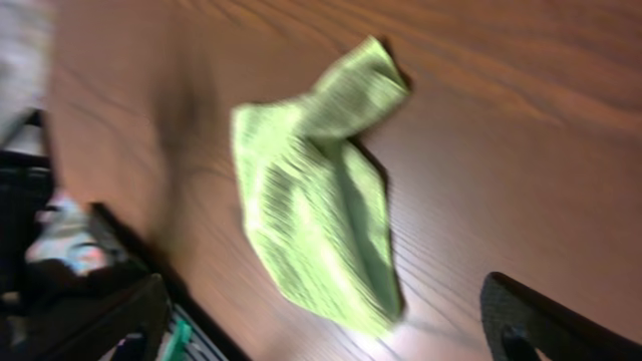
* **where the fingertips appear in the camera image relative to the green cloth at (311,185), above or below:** below
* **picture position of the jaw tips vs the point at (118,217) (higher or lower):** lower
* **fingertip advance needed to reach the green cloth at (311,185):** 8 inches
